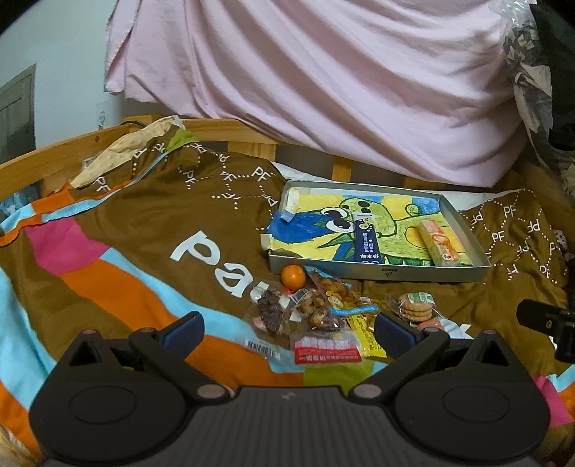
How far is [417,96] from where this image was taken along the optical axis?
50.8 cm

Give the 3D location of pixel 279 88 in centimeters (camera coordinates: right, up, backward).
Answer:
(-2.6, 35.7, -51.3)

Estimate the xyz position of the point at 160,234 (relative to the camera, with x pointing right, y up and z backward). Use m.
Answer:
(-0.167, 0.019, -0.315)

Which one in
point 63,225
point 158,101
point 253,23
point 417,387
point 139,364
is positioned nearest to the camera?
point 417,387

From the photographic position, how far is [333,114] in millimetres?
522

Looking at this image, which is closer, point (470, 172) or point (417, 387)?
point (417, 387)

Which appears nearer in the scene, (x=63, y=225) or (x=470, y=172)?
(x=63, y=225)

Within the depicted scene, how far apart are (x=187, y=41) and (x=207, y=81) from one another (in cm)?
13.1

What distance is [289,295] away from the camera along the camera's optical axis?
1.056ft

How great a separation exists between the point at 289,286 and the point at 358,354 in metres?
0.138

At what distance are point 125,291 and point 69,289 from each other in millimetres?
59

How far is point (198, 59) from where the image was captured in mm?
511

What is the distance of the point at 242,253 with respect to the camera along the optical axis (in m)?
0.363

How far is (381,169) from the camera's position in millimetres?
610

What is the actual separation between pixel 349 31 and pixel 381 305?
23.04 inches

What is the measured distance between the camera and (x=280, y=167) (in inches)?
23.13

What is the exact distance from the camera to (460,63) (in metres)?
0.458

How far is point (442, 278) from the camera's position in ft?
1.150

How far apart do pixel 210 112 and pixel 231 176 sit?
23.8cm

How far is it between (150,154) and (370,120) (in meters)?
0.449

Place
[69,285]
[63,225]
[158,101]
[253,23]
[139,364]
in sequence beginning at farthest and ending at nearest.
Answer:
[158,101], [253,23], [63,225], [69,285], [139,364]

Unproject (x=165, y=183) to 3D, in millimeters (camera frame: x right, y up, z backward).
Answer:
(-207, 109, -396)

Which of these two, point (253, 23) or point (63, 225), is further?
point (253, 23)
